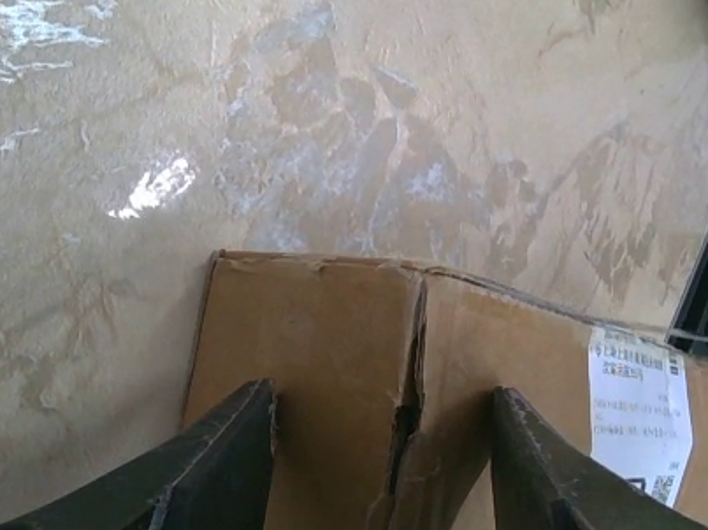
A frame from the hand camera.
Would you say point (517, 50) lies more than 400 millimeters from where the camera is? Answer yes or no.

No.

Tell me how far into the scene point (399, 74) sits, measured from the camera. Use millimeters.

Approximately 227 millimeters.

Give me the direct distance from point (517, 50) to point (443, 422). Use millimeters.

Roughly 194 millimeters.

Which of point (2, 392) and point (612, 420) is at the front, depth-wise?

Point (2, 392) sits closer.

